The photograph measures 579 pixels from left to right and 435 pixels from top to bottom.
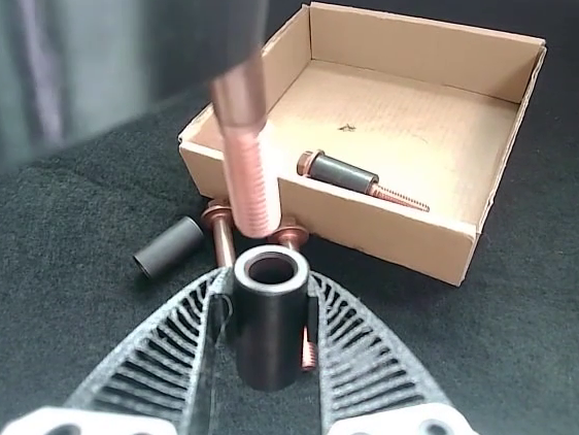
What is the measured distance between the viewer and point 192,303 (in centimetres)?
11.2

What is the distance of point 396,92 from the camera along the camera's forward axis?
1.068 ft

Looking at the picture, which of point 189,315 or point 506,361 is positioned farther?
point 506,361

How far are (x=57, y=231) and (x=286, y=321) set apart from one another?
217mm

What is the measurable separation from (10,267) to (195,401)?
0.231 metres

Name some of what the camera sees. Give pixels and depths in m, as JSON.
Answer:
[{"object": "loose dark sleeve", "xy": [169, 248], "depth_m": 0.251}]

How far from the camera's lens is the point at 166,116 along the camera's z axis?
1.109 feet

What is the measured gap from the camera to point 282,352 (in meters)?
0.119

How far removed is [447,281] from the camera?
0.763ft

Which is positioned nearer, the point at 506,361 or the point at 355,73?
the point at 506,361

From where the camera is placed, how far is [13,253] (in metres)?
0.272

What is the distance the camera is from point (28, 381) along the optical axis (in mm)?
225

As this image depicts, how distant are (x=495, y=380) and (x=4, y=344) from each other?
0.234 metres

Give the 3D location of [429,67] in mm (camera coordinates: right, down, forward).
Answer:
(92, -99, 310)

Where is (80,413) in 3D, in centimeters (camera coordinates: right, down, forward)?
(-3.3, 3.1, 7.5)

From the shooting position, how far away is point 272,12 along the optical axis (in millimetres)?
415

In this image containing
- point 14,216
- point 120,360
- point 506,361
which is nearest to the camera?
point 120,360

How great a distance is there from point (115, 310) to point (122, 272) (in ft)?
0.076
